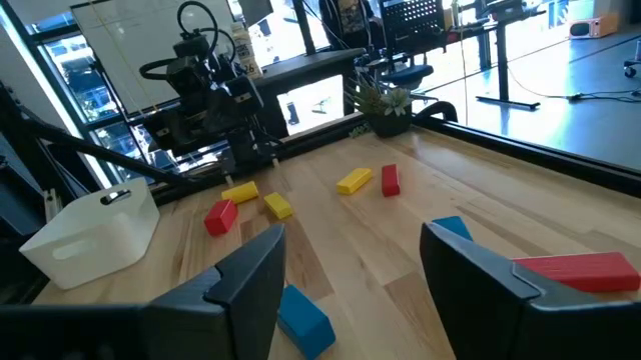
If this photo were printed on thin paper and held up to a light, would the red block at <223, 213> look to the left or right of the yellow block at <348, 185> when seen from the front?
left
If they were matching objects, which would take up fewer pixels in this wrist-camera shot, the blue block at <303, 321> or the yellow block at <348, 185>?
the yellow block
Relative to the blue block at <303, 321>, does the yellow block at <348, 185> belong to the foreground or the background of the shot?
the background
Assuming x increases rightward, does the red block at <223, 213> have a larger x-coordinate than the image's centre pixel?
no
